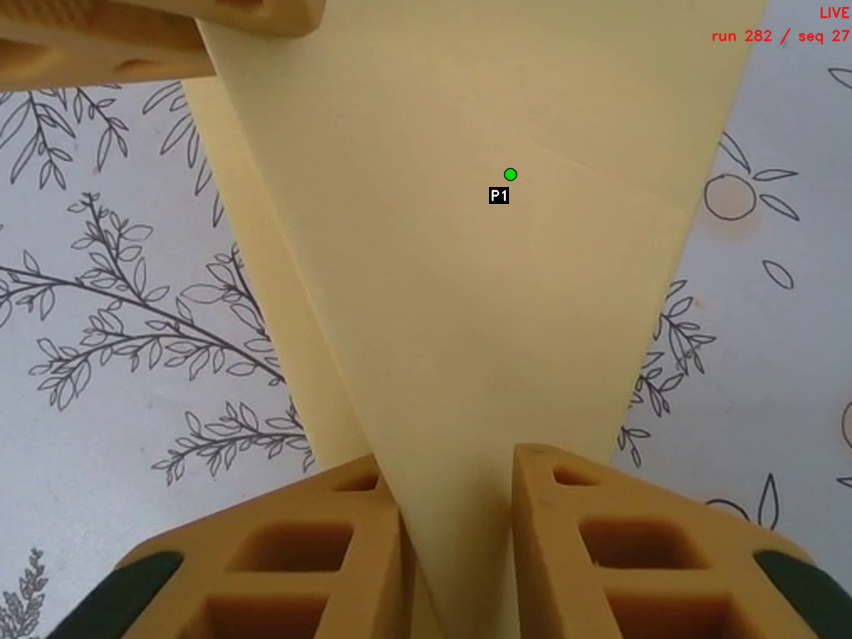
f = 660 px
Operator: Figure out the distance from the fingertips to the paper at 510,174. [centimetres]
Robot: 4.5
